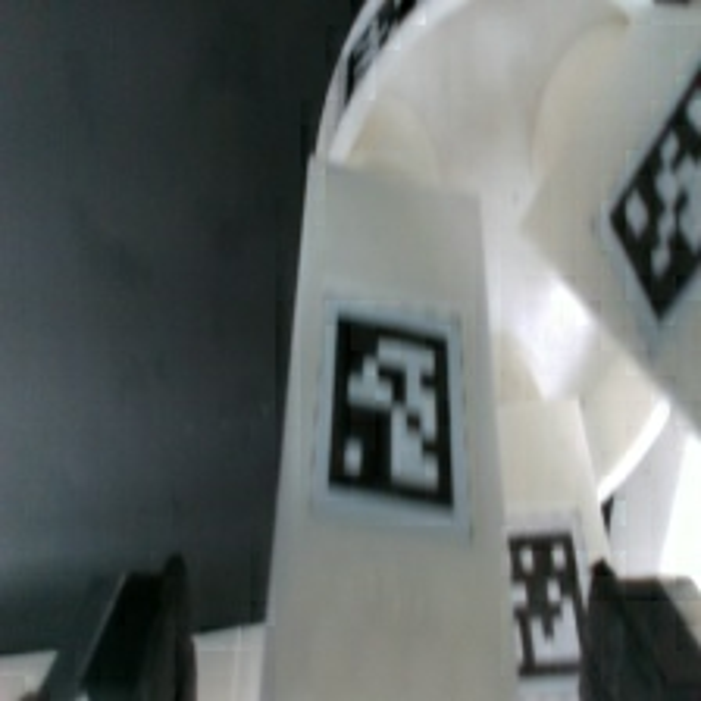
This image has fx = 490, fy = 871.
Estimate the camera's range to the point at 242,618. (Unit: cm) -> Approx. 21.3 centimetres.
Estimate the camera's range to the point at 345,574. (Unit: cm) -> Approx. 6.9 centimetres.
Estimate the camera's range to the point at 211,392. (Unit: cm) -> Approx. 17.2 centimetres.
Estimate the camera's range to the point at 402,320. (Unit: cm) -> Approx. 8.4 centimetres.
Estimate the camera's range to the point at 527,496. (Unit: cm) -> Approx. 12.0 centimetres.
